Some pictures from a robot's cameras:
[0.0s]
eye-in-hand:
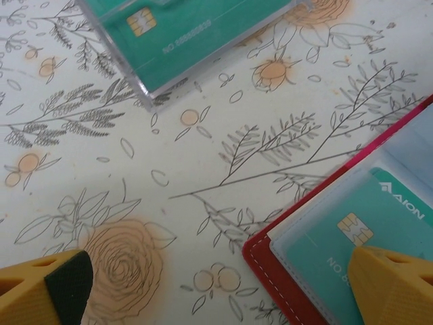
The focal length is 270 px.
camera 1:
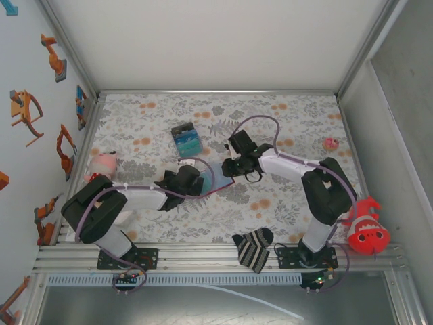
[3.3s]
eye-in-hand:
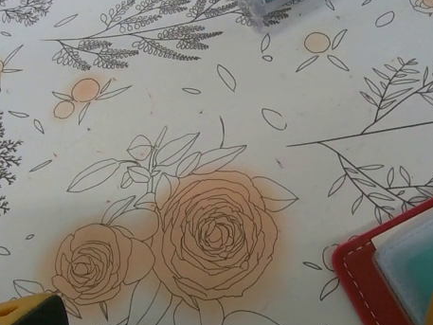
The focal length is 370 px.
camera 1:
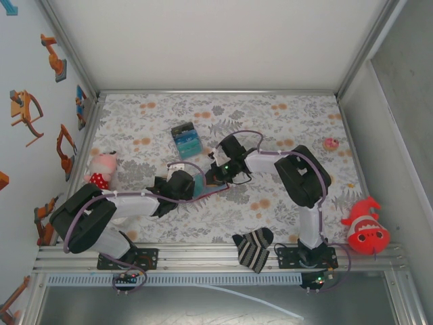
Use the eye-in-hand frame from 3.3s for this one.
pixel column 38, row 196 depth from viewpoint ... 14 cm.
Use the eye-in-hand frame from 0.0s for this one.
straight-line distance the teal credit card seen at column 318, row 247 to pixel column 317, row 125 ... 5 cm.
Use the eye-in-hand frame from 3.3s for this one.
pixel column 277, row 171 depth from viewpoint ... 12 cm.
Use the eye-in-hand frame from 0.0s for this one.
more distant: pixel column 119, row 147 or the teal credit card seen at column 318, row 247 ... Pixel column 119, row 147.
